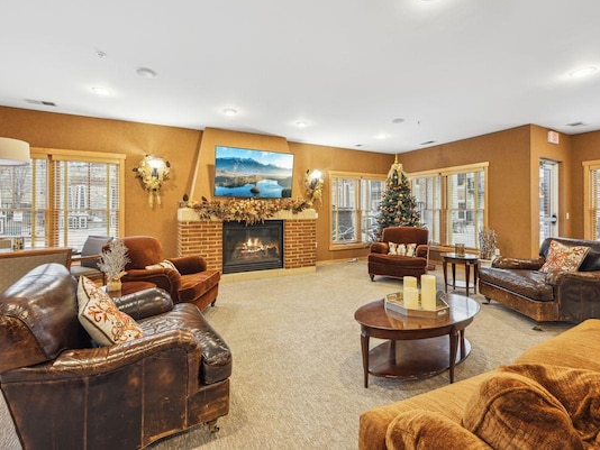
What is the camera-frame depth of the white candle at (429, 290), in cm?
234.6
